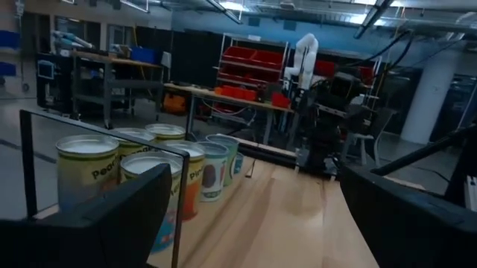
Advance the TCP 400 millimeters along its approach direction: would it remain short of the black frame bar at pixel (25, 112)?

No

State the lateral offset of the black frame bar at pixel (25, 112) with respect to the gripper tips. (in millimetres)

Left by 257 millimeters

